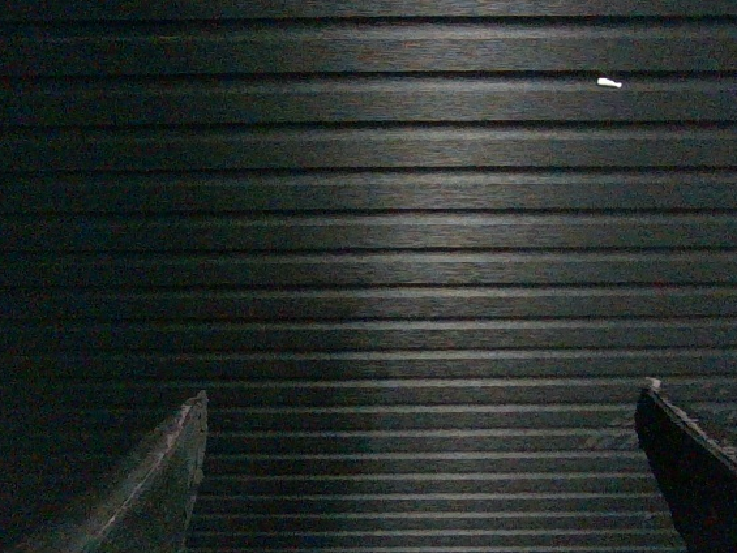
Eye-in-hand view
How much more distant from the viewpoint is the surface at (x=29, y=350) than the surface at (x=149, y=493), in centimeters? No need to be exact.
24 centimeters.

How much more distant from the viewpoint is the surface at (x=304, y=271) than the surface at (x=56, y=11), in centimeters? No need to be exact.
7 centimeters.

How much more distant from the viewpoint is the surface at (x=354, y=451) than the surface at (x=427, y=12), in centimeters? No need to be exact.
14 centimeters.

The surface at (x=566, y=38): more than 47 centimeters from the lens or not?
No.

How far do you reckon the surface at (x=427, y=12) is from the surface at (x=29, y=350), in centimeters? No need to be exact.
29 centimeters.

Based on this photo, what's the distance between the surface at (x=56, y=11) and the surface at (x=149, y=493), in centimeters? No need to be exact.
23 centimeters.

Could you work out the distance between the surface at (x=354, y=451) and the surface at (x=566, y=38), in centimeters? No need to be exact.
29 centimeters.

